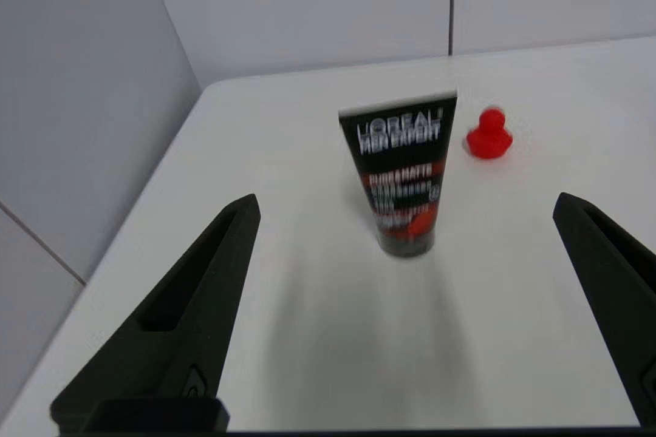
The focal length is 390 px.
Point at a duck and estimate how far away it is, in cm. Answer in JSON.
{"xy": [489, 134], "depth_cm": 39.5}
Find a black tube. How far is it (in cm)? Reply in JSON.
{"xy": [403, 176], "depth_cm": 27.2}
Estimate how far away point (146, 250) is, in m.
0.36
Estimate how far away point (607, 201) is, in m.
0.35
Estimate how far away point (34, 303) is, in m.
0.29
